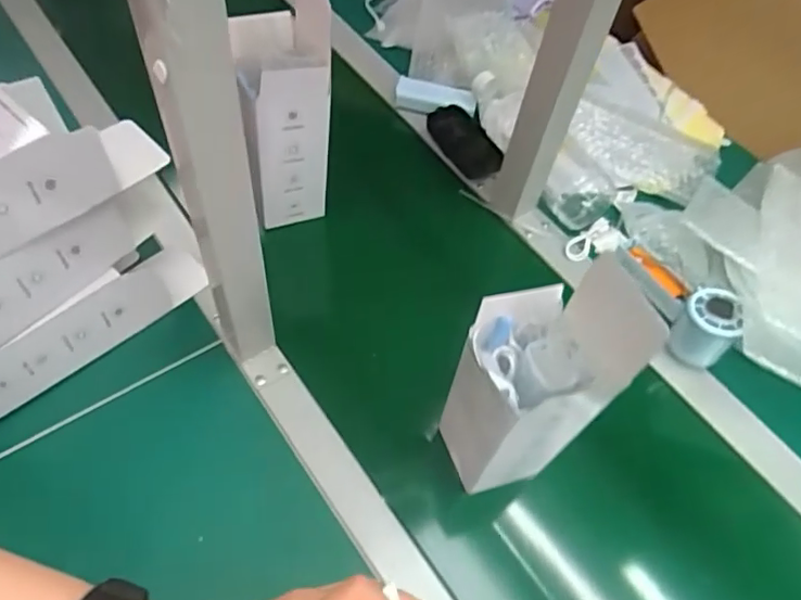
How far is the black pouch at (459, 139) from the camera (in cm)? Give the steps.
Edge pixels: (438, 107), (489, 177)
True span ≈ 10.4 cm
Span in the image = √((489 - 438)² + (177 - 107)²) = 87 px
Focal length ≈ 610 px
Depth = focal length × true span / span in the image = 610 × 10.4 / 87 = 72.9 cm
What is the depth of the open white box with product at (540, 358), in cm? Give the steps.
Edge pixels: (448, 453), (632, 275)
True span ≈ 19.3 cm
Span in the image = √((632 - 448)² + (453 - 275)²) = 256 px
Depth = focal length × true span / span in the image = 610 × 19.3 / 256 = 46.0 cm
